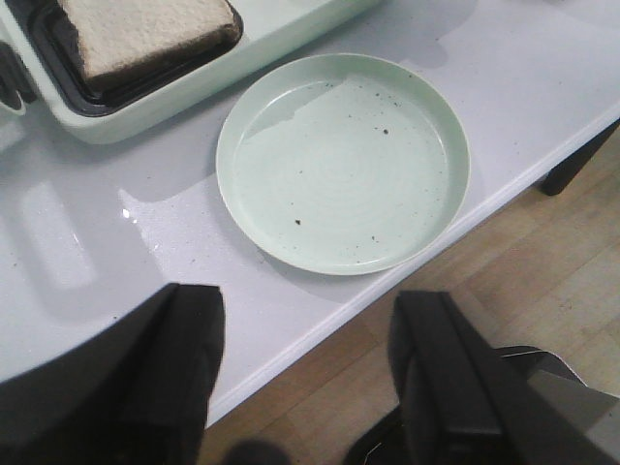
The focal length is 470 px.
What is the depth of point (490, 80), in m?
0.397
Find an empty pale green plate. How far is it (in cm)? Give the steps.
Position in the image: (344, 165)
Edge pixels: (216, 164), (469, 164)
Span in pixels = 469 - 216 = 253 px
Real span: about 18.4 cm
Distance = focal length * real span / span in pixels = 470 * 18.4 / 253 = 34.2 cm
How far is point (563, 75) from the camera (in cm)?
39.7
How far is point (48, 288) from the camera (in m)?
0.334
